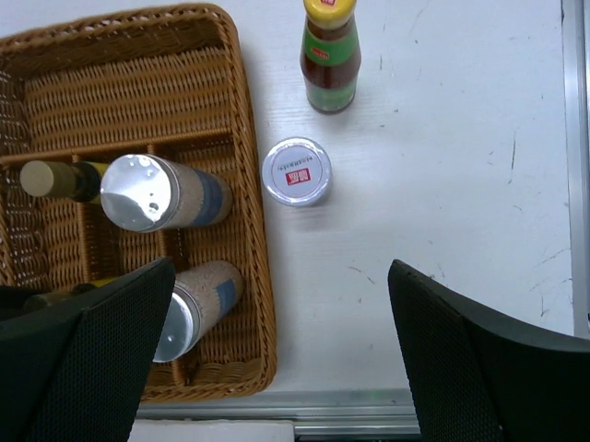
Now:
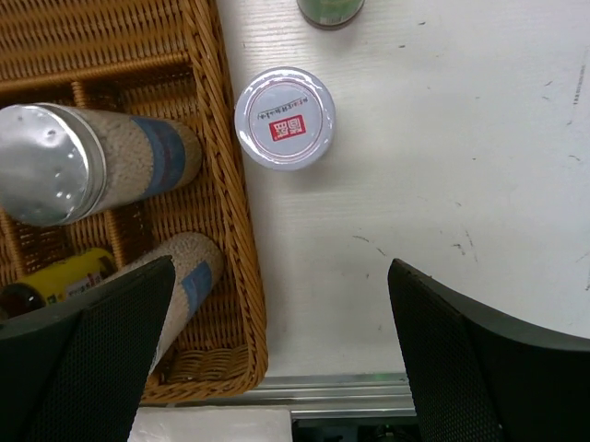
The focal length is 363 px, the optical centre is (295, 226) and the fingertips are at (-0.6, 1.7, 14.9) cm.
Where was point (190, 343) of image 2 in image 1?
[211, 356]
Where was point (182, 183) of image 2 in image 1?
[217, 220]
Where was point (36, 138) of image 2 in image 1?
[141, 174]
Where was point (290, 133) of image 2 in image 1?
[300, 180]
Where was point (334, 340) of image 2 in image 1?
[333, 358]
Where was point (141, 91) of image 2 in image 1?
[191, 154]
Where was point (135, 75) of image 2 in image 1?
[190, 142]
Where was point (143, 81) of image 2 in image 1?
[194, 146]
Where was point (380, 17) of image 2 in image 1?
[365, 106]
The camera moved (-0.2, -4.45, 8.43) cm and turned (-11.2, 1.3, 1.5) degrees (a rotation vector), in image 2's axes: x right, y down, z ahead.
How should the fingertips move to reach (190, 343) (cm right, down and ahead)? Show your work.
Match in image 1: (211, 356)
Lens distortion: small
With the camera's turn undone = (211, 356) rotated by (11.2, -1.3, -1.5) degrees = (209, 283)
Disparity in y = 283 - 343 = -60 px
Pixels from centre = 283 - 226 = 57 px
Depth = (focal length * move down - pixels from centre * move ahead) / disparity = (363 * (-4.45) - 57 * 8.43) / (-60) = (-1615.35 - 480.51) / (-60) = -2095.86 / (-60) = 34.9 cm
Right of the camera = (x - centre x) * depth / focal length = (190 - 295) * 34.9 / 363 = -10.1 cm
Down from the camera = (y - centre y) * depth / focal length = (343 - 226) * 34.9 / 363 = 11.2 cm
From the fingertips = (right, down, depth) - fingertips = (-10.1, 11.2, 34.9) - (-0.6, 1.7, 14.9) = (-9.5, 9.5, 20.0) cm
Would closing now pinch that exact spot? no
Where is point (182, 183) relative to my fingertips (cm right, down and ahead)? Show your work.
Match in image 1: (217, 220)
Lens distortion: small
With the camera's turn undone = (217, 220) rotated by (11.2, -1.3, -1.5) degrees = (205, 150)
Disparity in y = 150 - 183 = -33 px
Pixels from centre = 150 - 226 = -76 px
Depth = (focal length * move down - pixels from centre * move ahead) / disparity = (363 * (-4.45) - (-76) * 8.43) / (-33) = (-1615.35 - (-640.68)) / (-33) = -974.67 / (-33) = 29.5 cm
Right of the camera = (x - centre x) * depth / focal length = (182 - 295) * 29.5 / 363 = -9.2 cm
Down from the camera = (y - centre y) * depth / focal length = (183 - 226) * 29.5 / 363 = -3.5 cm
From the fingertips = (right, down, depth) - fingertips = (-9.2, -3.5, 29.5) - (-0.6, 1.7, 14.9) = (-8.6, -5.2, 14.6) cm
Would closing now pinch that exact spot? no
